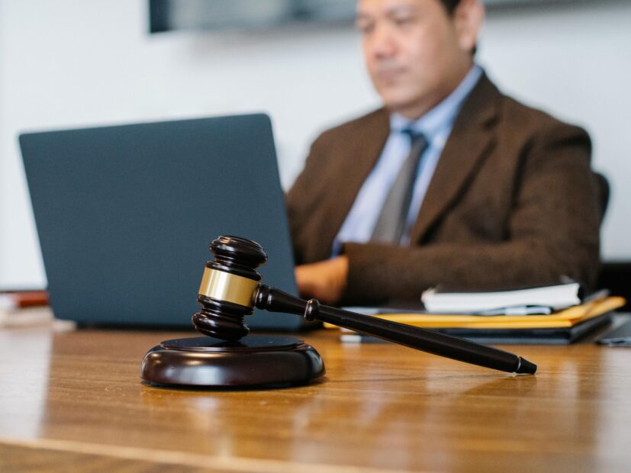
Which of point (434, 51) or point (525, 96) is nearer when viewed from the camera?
point (434, 51)

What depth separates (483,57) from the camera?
229cm

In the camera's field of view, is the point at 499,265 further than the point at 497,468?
Yes

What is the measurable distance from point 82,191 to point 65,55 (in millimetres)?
2090

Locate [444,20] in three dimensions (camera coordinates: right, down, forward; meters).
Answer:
(0.31, -0.52, 1.90)

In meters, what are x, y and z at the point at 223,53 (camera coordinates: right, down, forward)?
(-0.31, -0.62, 2.65)

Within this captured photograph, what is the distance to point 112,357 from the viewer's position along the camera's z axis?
785mm

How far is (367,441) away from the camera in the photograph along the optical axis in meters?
0.39

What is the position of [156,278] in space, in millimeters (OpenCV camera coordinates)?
(-208, 55, 1027)

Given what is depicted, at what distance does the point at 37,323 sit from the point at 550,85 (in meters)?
1.57

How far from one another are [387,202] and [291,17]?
2.99 feet

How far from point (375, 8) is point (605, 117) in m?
0.74

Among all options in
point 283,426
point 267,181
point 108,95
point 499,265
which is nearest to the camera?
point 283,426

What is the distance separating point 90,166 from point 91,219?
0.24 ft

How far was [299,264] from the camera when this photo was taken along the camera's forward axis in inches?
71.3

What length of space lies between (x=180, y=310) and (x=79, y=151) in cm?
25

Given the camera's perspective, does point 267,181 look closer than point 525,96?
Yes

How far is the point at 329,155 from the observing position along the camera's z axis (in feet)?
6.76

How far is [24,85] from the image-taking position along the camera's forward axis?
3026mm

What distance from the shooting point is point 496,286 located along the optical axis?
3.32ft

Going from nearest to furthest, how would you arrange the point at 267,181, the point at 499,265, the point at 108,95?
1. the point at 267,181
2. the point at 499,265
3. the point at 108,95

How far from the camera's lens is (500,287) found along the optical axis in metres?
0.96

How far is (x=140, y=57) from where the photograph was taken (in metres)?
2.79
